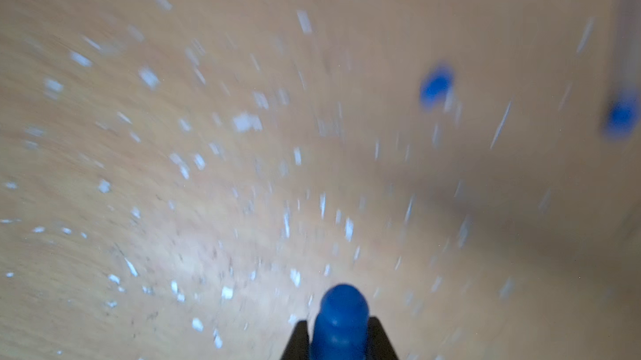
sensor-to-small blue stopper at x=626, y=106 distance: 8.5 in
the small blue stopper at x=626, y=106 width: 0.9 in
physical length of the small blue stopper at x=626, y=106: 1.4 in
